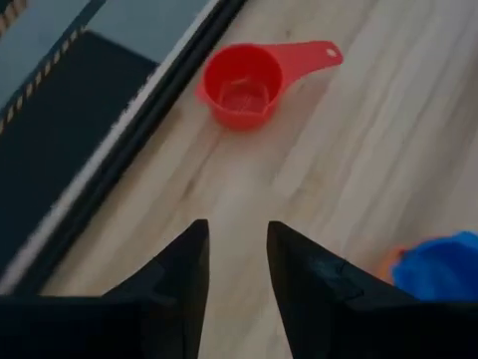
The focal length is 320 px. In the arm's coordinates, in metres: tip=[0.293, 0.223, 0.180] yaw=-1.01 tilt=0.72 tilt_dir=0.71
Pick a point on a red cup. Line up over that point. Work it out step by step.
Red cup: at (251, 70)
Where the gripper would land: (256, 279)
Error right in the picture ≈ 0.006 m
Error up in the picture ≈ 0.196 m
Picture right, in the arm's axes = (cos(yaw), sin(yaw)) = (cos(-1.01), sin(-1.01)) = (0.532, -0.847)
Picture up, in the arm's axes = (-sin(yaw), cos(yaw)) = (0.847, 0.532)
Move = error right * picture right + error up * picture up = 0.006 * (0.532, -0.847) + 0.196 * (0.847, 0.532) = (0.169, 0.099) m
Goal = tip + move = (0.293, 0.223) + (0.169, 0.099) = (0.462, 0.322) m
Distance to move = sqrt(0.169^2 + 0.099^2) = 0.196 m
Already lined up (within 0.02 m)? 0.196 >= 0.02, so no
